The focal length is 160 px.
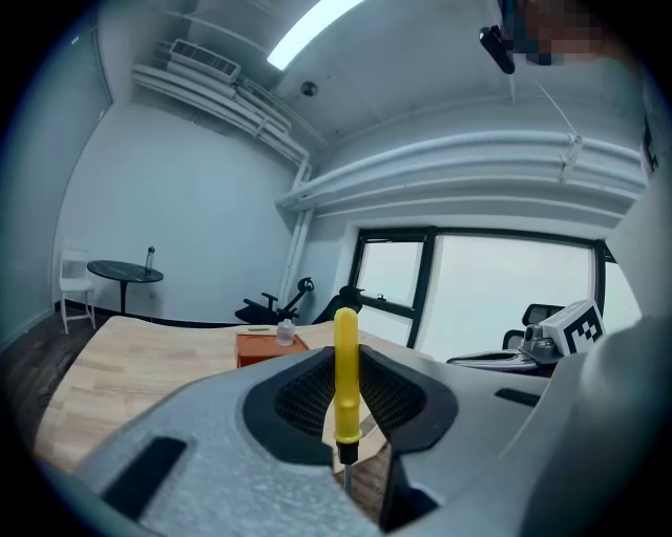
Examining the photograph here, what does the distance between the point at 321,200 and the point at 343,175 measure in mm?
628

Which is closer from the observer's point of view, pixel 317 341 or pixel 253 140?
pixel 317 341

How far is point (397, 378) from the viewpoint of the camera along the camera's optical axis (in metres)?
0.069

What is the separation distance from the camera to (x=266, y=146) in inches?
76.91

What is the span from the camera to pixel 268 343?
50.8 centimetres

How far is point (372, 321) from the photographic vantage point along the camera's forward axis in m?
1.747

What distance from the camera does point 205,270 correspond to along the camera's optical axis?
1.644 m

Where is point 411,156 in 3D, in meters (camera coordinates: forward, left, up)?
(0.907, -0.485, 0.773)

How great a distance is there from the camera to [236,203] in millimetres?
1827

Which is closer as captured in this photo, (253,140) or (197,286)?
(197,286)

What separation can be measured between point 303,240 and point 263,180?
1121 mm

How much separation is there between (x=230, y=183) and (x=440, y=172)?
2370 millimetres

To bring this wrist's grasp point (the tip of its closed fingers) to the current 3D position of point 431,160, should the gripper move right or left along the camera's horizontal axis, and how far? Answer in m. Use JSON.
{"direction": "right", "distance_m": 0.657}

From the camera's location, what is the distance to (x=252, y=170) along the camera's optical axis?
6.213 feet

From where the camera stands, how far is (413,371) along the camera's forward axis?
0.068 metres

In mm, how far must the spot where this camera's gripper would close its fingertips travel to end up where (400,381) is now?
49

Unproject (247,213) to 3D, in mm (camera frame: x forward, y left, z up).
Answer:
(1955, 1293, 770)

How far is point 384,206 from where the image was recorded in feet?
5.224

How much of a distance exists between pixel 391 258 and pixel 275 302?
5.632 feet

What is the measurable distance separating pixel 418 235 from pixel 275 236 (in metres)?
1.975

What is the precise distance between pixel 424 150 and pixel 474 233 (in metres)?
0.892

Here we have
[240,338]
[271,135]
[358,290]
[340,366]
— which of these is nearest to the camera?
[340,366]

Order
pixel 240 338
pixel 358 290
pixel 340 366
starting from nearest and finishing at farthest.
pixel 340 366, pixel 240 338, pixel 358 290

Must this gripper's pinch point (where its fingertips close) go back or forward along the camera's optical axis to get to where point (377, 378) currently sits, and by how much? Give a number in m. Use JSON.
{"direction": "back", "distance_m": 0.029}

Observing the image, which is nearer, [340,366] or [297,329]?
[340,366]

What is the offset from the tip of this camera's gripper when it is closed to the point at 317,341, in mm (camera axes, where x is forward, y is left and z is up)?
(682, 129, -332)

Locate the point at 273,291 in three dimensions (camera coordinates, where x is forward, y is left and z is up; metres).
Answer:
(2.371, 1.051, -0.352)
